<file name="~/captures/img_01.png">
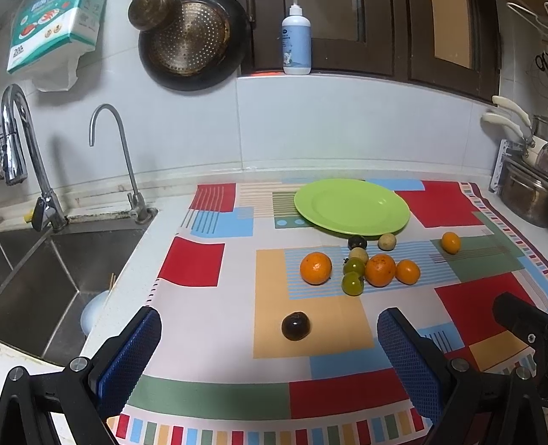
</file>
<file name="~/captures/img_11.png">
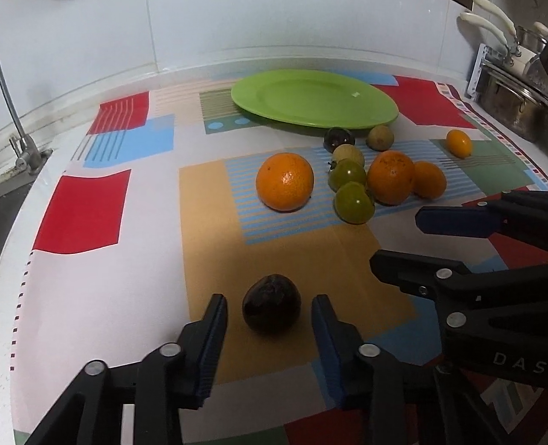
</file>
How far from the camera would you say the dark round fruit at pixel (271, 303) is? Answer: 115 millimeters
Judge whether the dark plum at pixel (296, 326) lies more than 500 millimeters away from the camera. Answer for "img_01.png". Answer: No
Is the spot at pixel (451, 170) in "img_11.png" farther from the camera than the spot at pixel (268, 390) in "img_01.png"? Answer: Yes
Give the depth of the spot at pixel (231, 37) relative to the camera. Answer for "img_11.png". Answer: 337 millimeters
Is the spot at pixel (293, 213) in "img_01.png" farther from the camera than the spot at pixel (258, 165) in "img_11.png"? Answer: Yes
